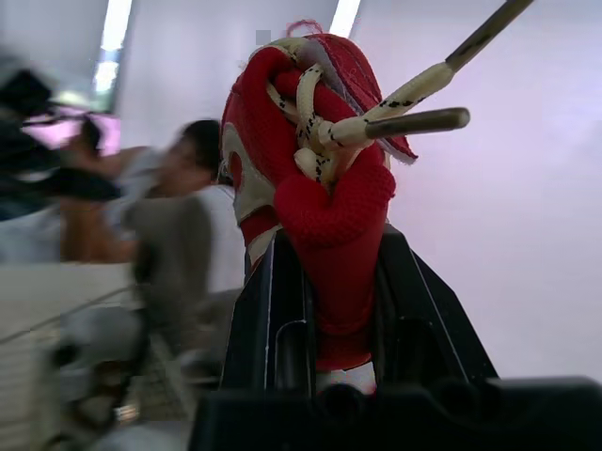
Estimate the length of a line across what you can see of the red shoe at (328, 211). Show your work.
Physical span ≈ 8.1 cm
Opposite edges: (299, 38), (354, 365)
Span in pixels = √((354 − 299)² + (365 − 38)²) = 332 px
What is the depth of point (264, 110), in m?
0.087
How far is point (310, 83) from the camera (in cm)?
8.0
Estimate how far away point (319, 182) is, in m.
0.071
